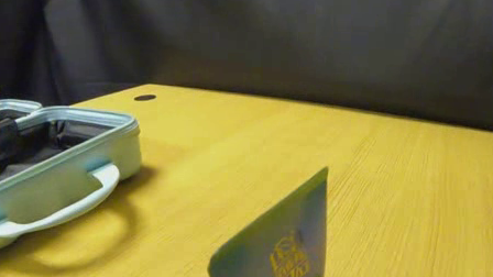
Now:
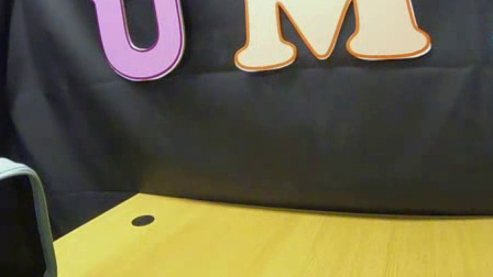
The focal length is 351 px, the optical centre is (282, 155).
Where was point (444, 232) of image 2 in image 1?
[426, 129]
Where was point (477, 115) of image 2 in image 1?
[468, 22]
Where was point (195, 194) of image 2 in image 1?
[199, 80]
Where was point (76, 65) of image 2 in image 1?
out of view
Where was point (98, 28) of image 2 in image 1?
out of view
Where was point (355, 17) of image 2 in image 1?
out of view
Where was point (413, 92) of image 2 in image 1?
out of view
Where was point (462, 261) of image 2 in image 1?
[438, 149]
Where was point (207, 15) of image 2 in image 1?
out of view
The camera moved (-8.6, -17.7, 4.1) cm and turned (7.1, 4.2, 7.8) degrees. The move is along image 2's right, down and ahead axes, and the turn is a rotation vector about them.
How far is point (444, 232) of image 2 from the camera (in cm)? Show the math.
Same point in image 1: (426, 129)
Lens distortion: too large to triangulate
Depth by eye ~ 60.2 cm
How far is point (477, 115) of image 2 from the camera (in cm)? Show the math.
Same point in image 1: (468, 22)
Lens distortion: too large to triangulate
Depth by eye ~ 57.9 cm
